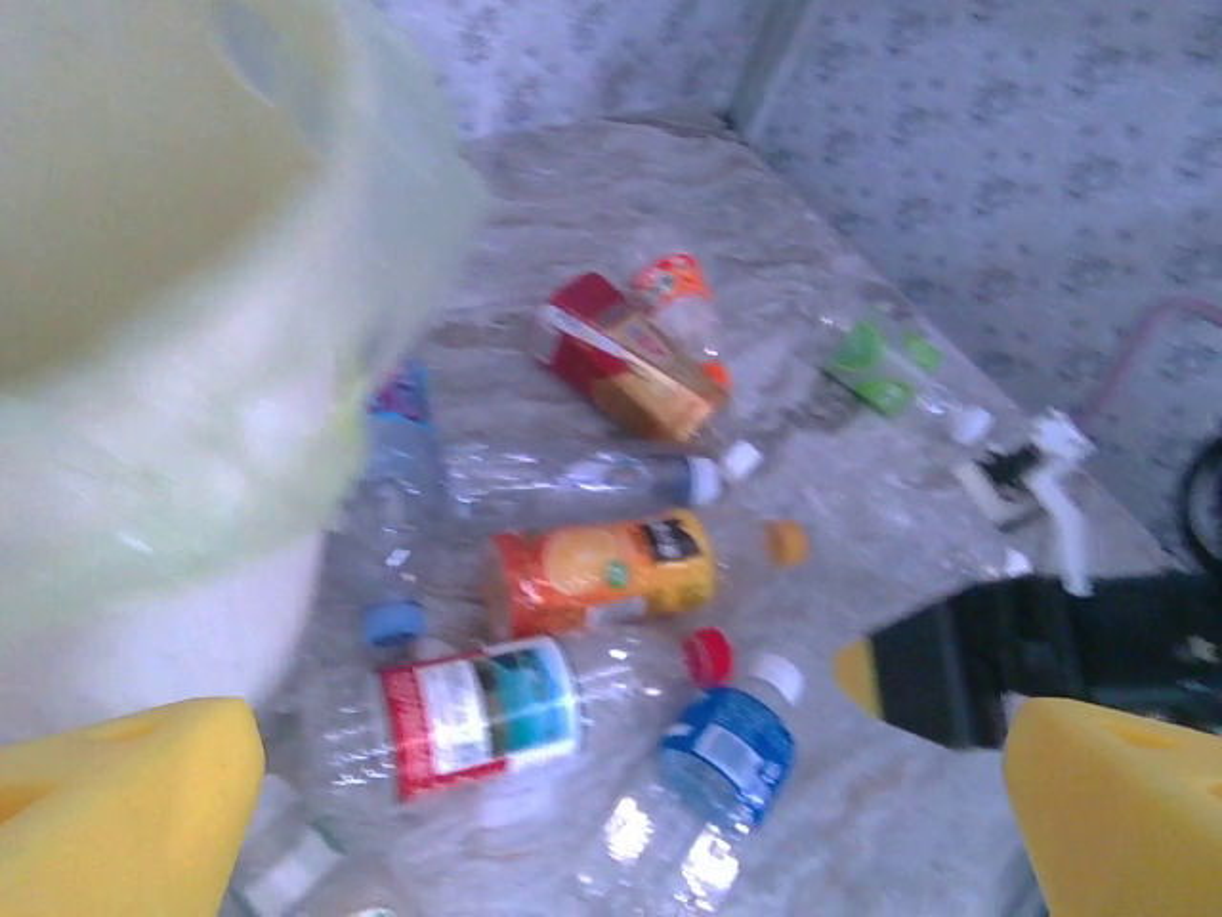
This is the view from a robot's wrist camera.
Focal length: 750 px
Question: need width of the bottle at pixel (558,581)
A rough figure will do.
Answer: 2 in

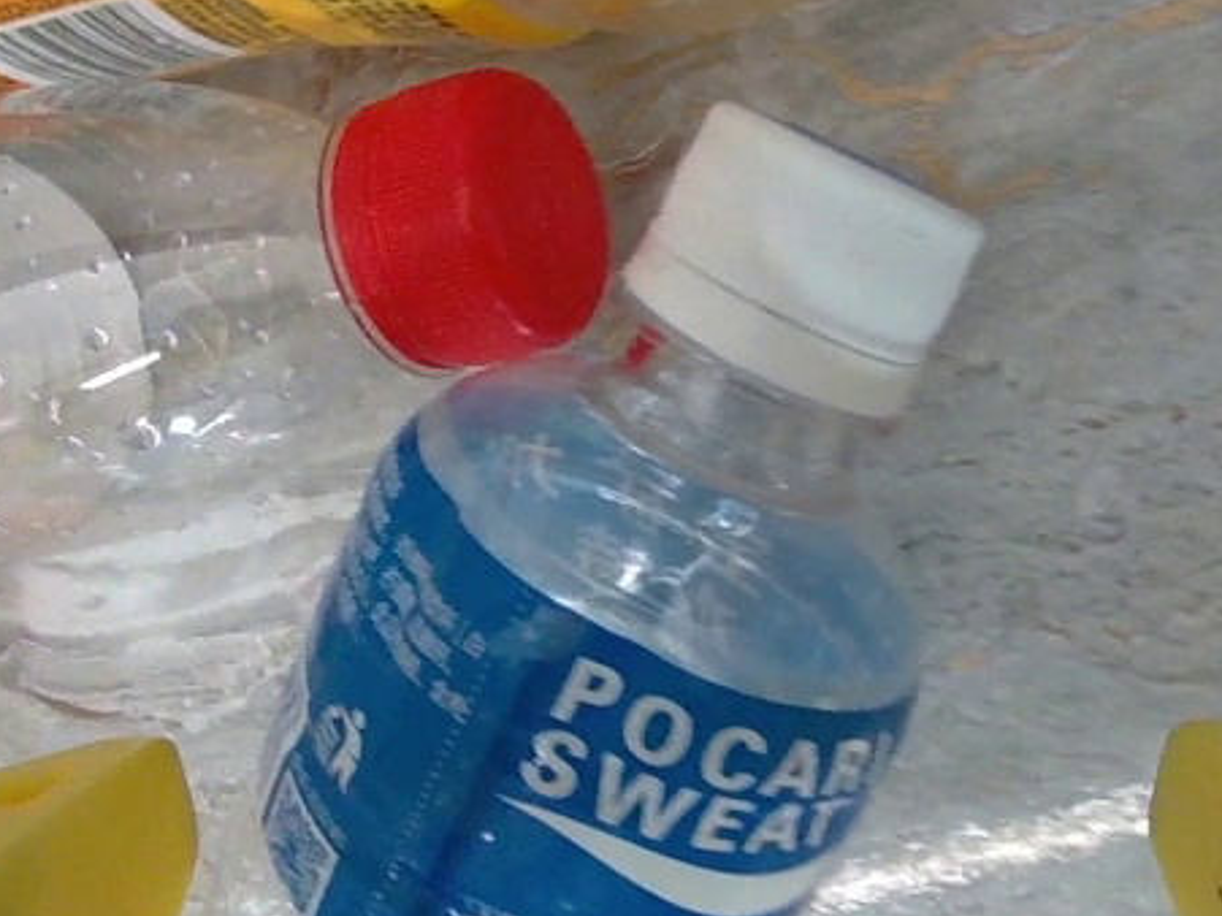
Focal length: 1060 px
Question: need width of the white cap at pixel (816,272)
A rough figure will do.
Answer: 1 in

